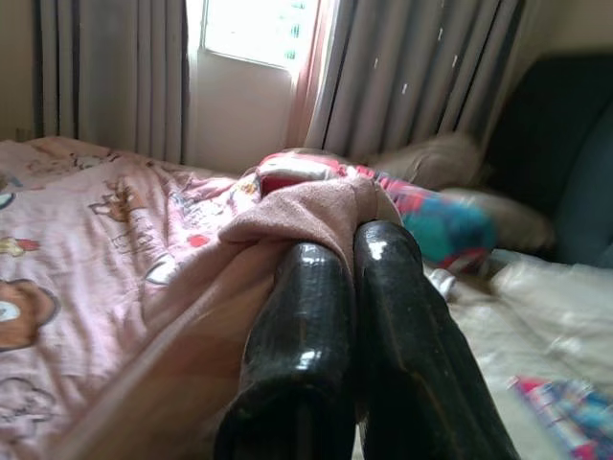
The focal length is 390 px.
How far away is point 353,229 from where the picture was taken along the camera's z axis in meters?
0.09

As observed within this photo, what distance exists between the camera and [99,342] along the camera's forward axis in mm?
618

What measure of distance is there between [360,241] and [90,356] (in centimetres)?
64.6

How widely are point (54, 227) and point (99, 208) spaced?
0.17 m

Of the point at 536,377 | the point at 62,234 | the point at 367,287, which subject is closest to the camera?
the point at 367,287

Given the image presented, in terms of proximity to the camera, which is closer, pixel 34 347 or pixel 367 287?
pixel 367 287

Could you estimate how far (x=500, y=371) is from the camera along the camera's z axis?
2.534 feet

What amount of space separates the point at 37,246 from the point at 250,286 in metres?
0.92

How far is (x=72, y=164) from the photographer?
134.7 cm

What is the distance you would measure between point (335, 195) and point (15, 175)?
133.7 cm

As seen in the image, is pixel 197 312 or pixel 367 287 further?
pixel 197 312

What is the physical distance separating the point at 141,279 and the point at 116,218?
0.33 m

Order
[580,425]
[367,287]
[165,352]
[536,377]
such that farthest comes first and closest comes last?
[536,377]
[580,425]
[165,352]
[367,287]

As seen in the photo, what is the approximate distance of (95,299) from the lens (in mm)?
698

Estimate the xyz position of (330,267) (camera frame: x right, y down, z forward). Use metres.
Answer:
(0.005, 0.008, 0.071)

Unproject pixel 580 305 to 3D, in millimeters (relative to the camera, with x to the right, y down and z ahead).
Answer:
(652, 188, 887)

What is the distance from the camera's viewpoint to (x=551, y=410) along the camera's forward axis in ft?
2.22

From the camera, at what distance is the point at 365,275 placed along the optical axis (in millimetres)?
70

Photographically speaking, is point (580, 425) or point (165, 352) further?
point (580, 425)

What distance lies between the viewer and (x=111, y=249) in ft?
2.90

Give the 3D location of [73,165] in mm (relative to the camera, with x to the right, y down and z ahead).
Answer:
(-804, -209, 1339)

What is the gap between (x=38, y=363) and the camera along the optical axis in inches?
21.03
